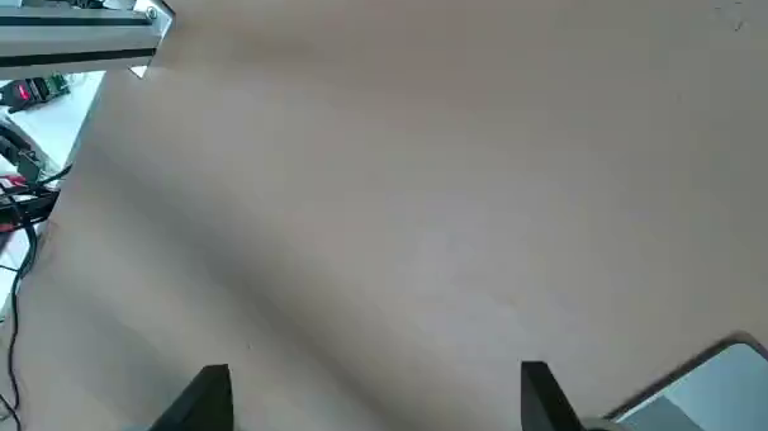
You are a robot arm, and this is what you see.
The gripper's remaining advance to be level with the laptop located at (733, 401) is 25.1 cm.
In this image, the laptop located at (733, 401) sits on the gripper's right.
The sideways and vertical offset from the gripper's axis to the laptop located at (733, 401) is 29.0 cm to the right and 15.5 cm down.
